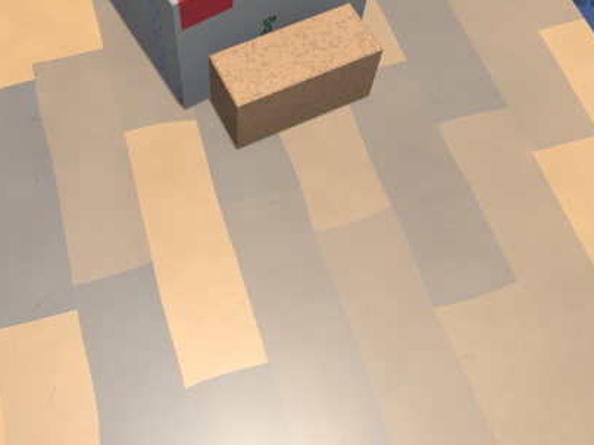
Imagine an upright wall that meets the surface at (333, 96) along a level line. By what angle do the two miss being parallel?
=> 0°.
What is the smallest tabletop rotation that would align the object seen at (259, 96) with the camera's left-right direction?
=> 27°.
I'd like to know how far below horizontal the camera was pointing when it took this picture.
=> 66°.
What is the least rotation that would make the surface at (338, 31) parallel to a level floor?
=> 0°.
